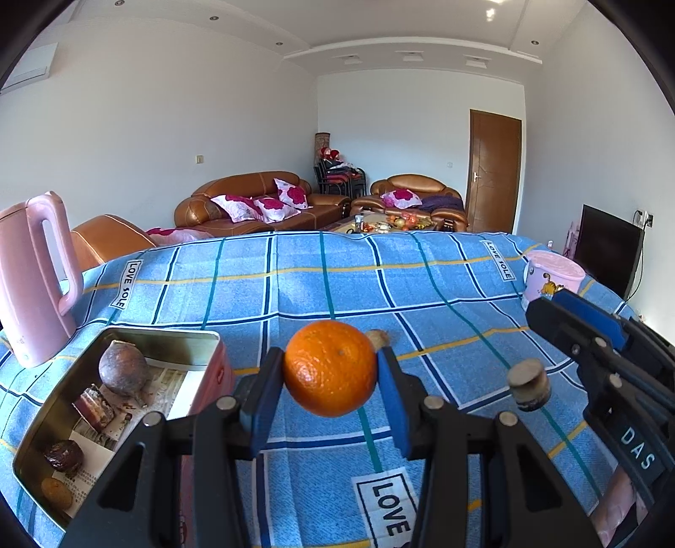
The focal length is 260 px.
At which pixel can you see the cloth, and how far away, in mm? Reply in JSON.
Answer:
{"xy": [380, 287], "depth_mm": 348}

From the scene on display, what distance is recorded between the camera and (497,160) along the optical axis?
3.06m

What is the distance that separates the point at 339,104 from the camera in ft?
11.98

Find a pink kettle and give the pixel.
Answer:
[34, 278]

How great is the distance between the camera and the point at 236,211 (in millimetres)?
2081

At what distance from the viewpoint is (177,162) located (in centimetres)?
199.4

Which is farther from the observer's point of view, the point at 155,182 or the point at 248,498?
the point at 155,182

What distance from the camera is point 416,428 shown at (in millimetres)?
68

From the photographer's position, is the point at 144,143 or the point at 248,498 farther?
the point at 144,143

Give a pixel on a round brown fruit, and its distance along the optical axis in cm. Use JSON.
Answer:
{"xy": [123, 371], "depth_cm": 15.6}

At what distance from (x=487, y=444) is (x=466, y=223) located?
3.40 meters

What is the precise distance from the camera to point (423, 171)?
3631 mm

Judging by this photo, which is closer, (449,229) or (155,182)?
(155,182)

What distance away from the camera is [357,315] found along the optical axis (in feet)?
0.99

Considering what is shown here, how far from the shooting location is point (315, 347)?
0.11 metres

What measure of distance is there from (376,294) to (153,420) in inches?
11.88

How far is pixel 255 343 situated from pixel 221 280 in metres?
0.13

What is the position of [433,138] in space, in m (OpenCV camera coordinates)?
(1.629, -2.383, 3.343)

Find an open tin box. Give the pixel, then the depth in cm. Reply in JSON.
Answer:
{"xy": [203, 337], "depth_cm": 19.8}

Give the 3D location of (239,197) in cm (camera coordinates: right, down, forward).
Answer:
(-84.3, -84.4, 219.5)

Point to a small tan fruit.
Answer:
(378, 337)

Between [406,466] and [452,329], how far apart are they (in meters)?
0.18
